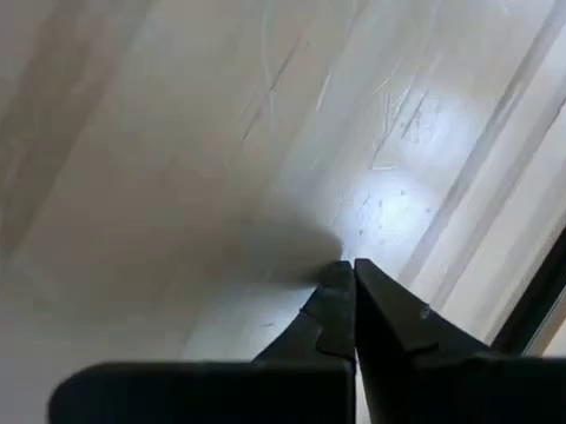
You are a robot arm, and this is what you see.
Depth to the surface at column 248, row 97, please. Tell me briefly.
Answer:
69mm from the camera.
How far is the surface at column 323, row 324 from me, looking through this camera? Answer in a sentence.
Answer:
The surface at column 323, row 324 sits about 67mm away.
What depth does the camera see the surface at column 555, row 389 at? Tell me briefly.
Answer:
34mm or so.
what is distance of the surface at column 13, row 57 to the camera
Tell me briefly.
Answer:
Around 48mm.
